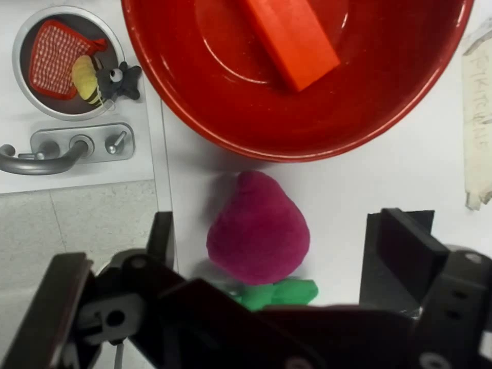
1. Relative to the photo, should the orange block at (284, 19) be pushed down or up so it arrives at the purple toy at (259, 233)?
Down.
2. From this view, does the purple toy at (259, 233) appear wider than 3 in?
No.
